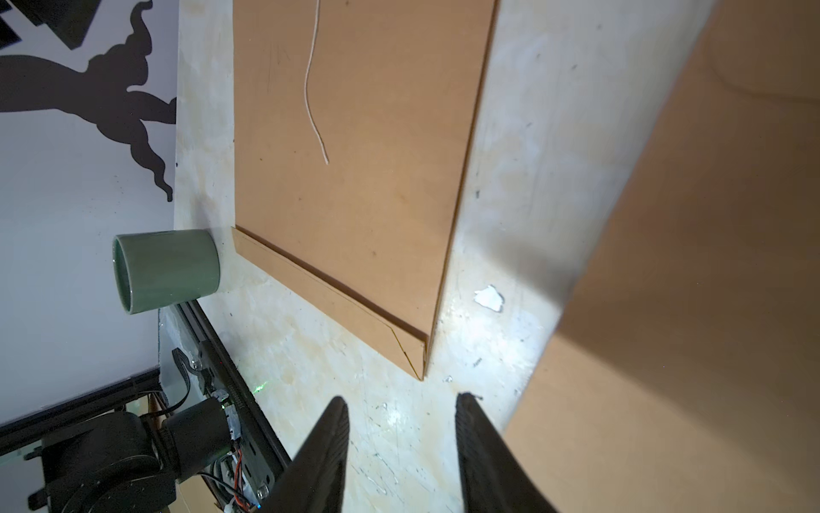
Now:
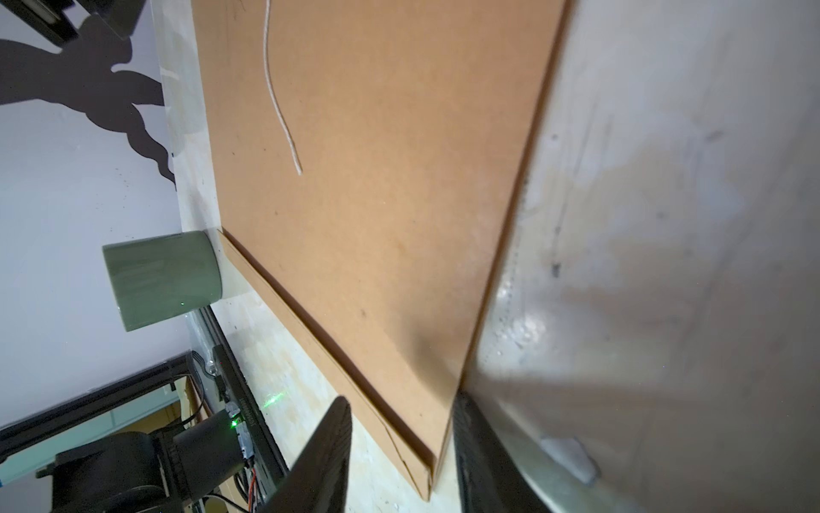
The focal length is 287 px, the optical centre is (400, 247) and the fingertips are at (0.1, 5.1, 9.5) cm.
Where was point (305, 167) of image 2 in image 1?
[332, 158]
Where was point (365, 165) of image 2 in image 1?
[380, 149]
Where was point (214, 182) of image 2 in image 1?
[233, 184]
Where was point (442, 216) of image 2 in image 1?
[430, 171]
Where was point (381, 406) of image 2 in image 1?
[387, 316]
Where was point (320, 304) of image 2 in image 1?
[336, 260]
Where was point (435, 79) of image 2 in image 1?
[425, 96]
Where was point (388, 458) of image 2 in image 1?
[388, 359]
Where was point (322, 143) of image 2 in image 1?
[348, 140]
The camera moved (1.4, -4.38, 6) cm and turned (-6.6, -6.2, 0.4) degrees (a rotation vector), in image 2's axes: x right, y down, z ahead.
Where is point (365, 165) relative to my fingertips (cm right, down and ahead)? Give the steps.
Match in image 1: (380, 149)
Lens distortion: small, but non-square pixels can throw off triangulation
Estimated depth ≈ 10.4 cm
Right of the camera ≈ -1.3 cm
Down from the camera ≈ -2.8 cm
From the fingertips = (right, down, depth) - fingertips = (-1.3, -2.8, 10.4) - (0.1, 5.1, 9.5) = (-1.4, -7.9, 0.9) cm
Is that point where the fingertips would close? no
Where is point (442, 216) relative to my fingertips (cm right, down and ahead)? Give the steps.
Match in image 1: (430, 171)
Lens distortion: small, but non-square pixels can throw off triangulation
Estimated depth ≈ 8.5 cm
Right of the camera = (x - centre x) × depth / focal length = (442 - 400) × 8.5 / 287 = 1.2 cm
Down from the camera = (y - centre y) × depth / focal length = (216 - 247) × 8.5 / 287 = -0.9 cm
From the fingertips = (right, down, depth) - fingertips = (1.2, -0.9, 8.5) - (0.1, 5.1, 9.5) = (1.1, -6.0, -1.0) cm
Is that point where the fingertips would close? no
